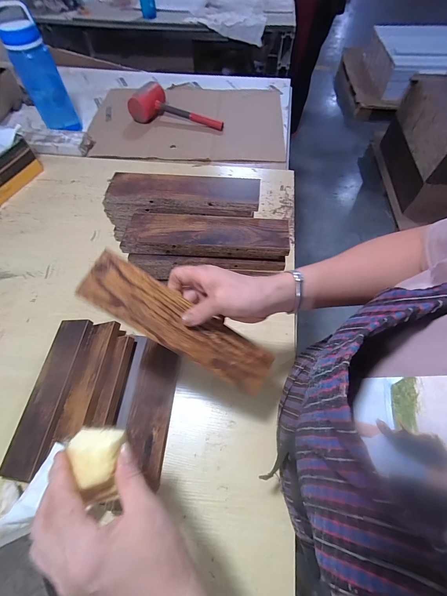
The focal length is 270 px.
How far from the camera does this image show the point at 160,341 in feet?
1.02

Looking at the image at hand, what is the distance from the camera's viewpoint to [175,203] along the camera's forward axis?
0.43m

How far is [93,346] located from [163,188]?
295mm

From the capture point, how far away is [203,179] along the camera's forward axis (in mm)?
449

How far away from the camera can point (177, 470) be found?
15.57 inches

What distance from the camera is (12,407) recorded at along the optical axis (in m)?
0.45

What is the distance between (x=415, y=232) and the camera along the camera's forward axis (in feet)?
1.06

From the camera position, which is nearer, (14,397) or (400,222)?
(14,397)

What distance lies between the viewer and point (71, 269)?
23.22 inches

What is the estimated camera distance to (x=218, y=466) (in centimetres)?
40.0

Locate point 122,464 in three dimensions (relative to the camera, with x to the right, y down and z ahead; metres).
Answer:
(-0.088, 0.146, 0.235)

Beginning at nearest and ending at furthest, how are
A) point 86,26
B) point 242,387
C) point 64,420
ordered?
point 242,387 → point 64,420 → point 86,26

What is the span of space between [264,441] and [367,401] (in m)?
0.25

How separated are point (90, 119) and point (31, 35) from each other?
25.4cm

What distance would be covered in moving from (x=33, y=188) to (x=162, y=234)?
1.875ft

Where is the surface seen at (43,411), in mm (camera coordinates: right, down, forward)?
(-284, 179, 424)

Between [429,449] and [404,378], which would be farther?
[404,378]

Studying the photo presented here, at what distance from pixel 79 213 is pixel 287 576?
0.79m

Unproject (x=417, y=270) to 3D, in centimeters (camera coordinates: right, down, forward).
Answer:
(21.5, -3.0, 29.9)

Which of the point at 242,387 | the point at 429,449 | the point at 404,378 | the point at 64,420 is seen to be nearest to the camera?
the point at 429,449

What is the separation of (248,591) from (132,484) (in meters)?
0.25

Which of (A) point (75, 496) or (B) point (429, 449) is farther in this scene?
(A) point (75, 496)

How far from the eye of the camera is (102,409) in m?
0.41
